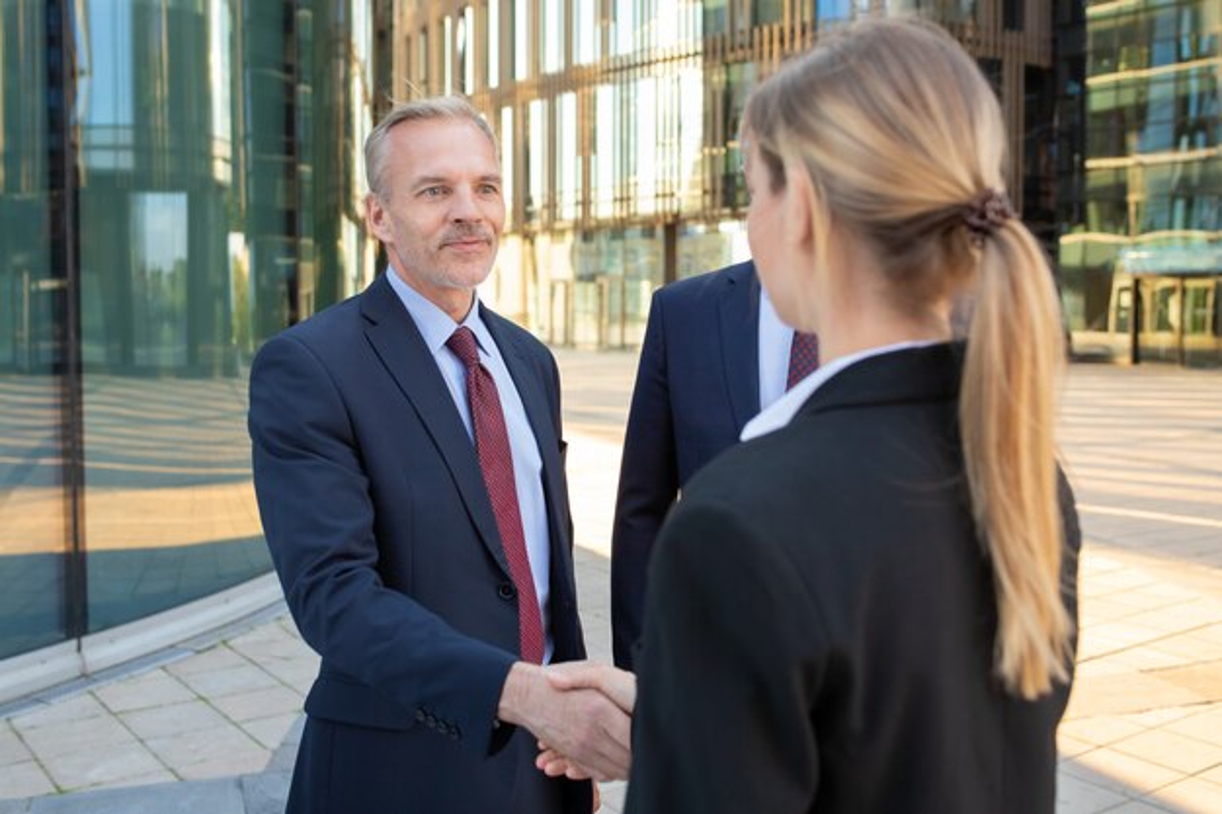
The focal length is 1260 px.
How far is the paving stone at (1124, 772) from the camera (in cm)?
444.9
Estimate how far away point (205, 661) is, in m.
5.910
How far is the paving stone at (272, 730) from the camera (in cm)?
494.1
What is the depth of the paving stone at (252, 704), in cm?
526.6
